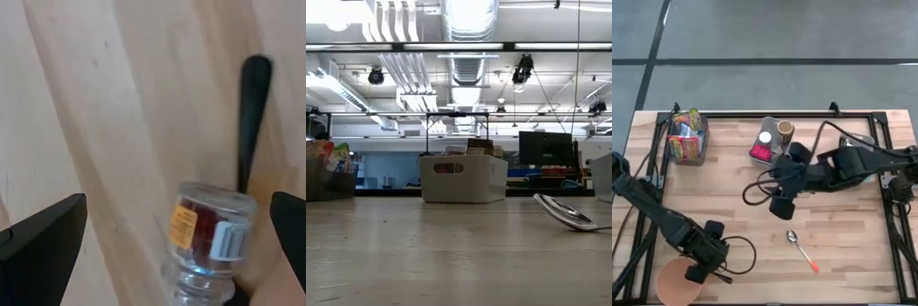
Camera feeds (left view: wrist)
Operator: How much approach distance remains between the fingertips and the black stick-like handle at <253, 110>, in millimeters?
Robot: The black stick-like handle at <253, 110>: 65 mm.
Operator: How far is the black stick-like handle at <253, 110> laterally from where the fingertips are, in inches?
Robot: Looks like 1.9 in right.
